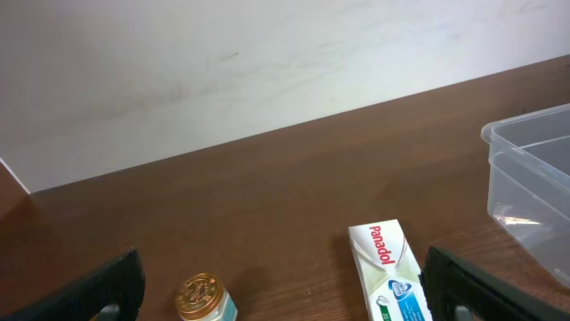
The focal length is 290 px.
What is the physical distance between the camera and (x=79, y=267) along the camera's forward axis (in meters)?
0.387

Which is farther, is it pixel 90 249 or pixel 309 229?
pixel 90 249

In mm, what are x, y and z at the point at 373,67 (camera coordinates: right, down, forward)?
(180, -194, 594)

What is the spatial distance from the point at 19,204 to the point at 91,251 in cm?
35.5

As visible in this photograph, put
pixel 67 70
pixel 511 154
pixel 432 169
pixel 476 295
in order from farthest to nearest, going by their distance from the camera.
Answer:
pixel 67 70 > pixel 432 169 > pixel 511 154 > pixel 476 295

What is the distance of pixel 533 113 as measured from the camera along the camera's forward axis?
27.0 cm

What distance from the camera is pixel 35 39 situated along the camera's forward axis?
1.710 feet

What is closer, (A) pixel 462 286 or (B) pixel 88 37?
(A) pixel 462 286

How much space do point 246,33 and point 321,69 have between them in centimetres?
16.4

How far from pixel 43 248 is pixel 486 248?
60.4cm

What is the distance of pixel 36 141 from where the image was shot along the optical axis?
0.610 meters

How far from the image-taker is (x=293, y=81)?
0.595m

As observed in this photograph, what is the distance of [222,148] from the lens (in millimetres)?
618

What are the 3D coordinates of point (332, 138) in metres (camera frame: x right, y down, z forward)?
(0.087, -0.043, 0.541)

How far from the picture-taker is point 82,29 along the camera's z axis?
0.520 meters

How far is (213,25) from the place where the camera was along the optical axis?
53.4 centimetres

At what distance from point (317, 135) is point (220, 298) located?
38.6 cm

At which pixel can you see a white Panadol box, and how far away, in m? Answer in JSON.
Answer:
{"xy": [386, 273], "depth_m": 0.243}

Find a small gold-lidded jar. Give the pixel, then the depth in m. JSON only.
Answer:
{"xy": [205, 299], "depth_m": 0.234}
